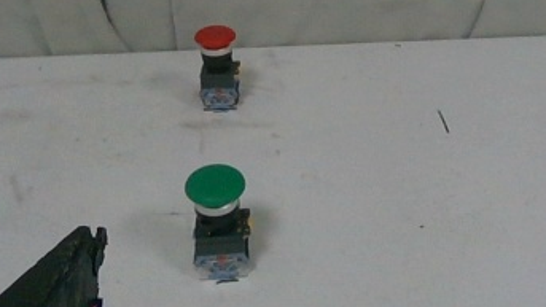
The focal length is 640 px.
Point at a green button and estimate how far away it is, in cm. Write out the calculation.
Location: (214, 186)
Opposite edges: (185, 186), (244, 186)
Size in the image = 244 - 185 = 59 px
True size ~ 3.7 cm
Depth = focal length * true size / size in the image = 640 * 3.7 / 59 = 40.1 cm
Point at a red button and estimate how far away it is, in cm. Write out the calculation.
Location: (214, 38)
Opposite edges: (195, 38), (234, 38)
Size in the image = 234 - 195 = 39 px
True size ~ 3.6 cm
Depth = focal length * true size / size in the image = 640 * 3.6 / 39 = 59.1 cm
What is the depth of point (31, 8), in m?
0.671
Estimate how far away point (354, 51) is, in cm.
69.8
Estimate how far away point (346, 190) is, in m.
0.507
